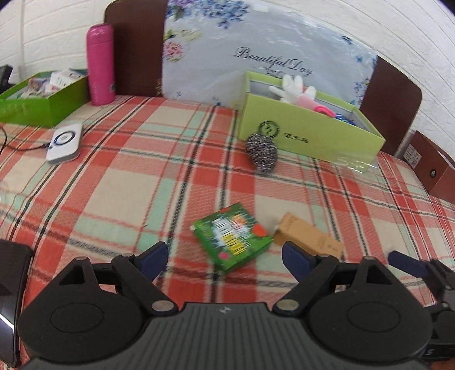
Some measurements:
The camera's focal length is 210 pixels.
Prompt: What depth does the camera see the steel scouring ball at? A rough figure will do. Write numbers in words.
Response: Twenty-nine centimetres.

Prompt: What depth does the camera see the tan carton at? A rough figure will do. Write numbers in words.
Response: Twenty-one centimetres.

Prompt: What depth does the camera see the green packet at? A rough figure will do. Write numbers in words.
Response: Twenty centimetres.

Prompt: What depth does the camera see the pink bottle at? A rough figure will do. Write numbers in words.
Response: Thirty-four centimetres.

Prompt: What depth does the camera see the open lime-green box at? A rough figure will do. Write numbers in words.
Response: Thirty-three centimetres.

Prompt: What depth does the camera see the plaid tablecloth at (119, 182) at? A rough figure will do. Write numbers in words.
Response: Twenty-five centimetres.

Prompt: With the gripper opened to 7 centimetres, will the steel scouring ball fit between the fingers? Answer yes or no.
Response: Yes.

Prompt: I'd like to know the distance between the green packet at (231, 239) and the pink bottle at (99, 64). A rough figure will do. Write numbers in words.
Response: Forty-five centimetres.

